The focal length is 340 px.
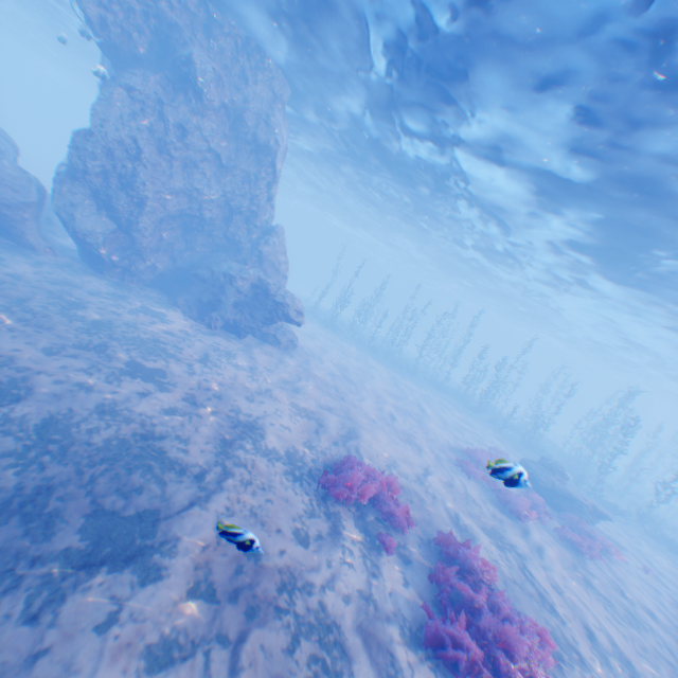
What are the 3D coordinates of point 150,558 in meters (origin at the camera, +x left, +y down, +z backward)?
(2.84, 3.32, -5.12)

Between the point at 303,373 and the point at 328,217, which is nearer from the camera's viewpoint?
the point at 303,373

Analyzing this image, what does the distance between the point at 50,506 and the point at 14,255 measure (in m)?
11.7

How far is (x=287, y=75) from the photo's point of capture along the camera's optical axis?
17.6 meters

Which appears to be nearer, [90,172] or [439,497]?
[439,497]

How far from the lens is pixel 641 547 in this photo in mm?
17828

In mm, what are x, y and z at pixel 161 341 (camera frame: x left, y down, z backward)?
(6232, 93, -11906)

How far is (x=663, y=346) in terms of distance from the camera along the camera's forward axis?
1137 inches

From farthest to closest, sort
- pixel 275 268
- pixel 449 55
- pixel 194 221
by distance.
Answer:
1. pixel 275 268
2. pixel 194 221
3. pixel 449 55

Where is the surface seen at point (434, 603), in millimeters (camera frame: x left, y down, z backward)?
(-1953, 5385, -6906)

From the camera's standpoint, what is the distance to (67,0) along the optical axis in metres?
23.4

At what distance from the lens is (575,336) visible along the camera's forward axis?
4422 centimetres

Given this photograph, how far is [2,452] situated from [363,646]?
6.74 m

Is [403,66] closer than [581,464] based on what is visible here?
Yes

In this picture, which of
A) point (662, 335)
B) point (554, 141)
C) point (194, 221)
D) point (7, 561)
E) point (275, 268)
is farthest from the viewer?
point (662, 335)

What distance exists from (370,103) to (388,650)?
1931 centimetres

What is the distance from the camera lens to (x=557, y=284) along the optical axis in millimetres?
27500

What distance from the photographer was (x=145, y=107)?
558 inches

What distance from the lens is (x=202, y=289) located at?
1673 centimetres

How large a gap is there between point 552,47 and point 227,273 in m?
14.1

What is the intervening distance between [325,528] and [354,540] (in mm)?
704

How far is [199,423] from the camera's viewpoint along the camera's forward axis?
8.62 metres

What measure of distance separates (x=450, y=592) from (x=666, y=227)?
51.7ft
